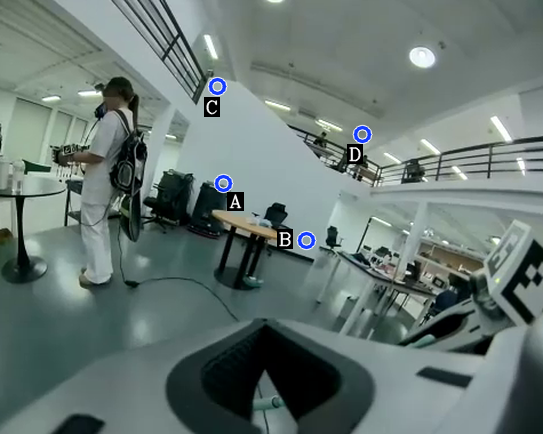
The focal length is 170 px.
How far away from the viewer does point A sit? 3.77m
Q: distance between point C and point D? 5.78m
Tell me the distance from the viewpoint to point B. 4.11m
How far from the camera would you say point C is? 3.47m
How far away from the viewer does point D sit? 6.41m
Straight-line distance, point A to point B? 2.35m
